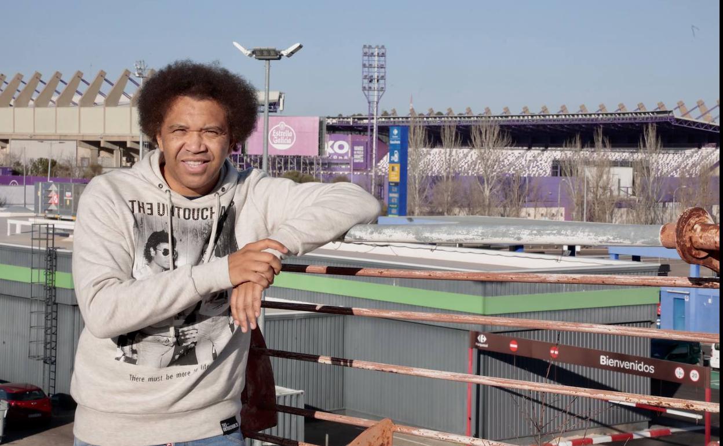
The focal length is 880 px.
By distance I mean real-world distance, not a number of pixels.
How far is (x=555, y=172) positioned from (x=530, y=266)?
50843 millimetres

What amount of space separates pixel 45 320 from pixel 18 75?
61018 mm

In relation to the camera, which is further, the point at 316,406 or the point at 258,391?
the point at 316,406

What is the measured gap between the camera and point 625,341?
19.5 m

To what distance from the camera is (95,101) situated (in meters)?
73.6

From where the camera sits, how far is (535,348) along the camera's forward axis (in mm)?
17125

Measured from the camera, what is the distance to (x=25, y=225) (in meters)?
33.7

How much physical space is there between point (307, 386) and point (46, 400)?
5.82 m

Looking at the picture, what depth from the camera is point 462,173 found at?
63344 millimetres

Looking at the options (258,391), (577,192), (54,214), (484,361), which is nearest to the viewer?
(258,391)

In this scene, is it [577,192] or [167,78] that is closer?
[167,78]

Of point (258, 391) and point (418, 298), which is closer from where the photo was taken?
point (258, 391)

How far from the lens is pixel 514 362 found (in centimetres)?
1916

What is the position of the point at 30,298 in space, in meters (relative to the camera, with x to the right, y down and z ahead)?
(-8.51, 1.93, 22.73)

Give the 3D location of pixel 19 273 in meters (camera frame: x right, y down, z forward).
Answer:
(-8.96, 1.33, 23.22)

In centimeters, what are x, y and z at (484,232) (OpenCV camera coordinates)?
(38, 3, 271)

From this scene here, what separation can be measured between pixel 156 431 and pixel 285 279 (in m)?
20.1

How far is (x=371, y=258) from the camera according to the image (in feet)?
73.9

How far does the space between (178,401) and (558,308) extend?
57.7ft

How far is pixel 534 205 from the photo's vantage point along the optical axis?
201 feet

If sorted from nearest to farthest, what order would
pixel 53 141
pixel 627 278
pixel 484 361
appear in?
pixel 627 278
pixel 484 361
pixel 53 141

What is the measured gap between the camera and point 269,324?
1967 centimetres

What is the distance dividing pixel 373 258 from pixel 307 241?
802 inches
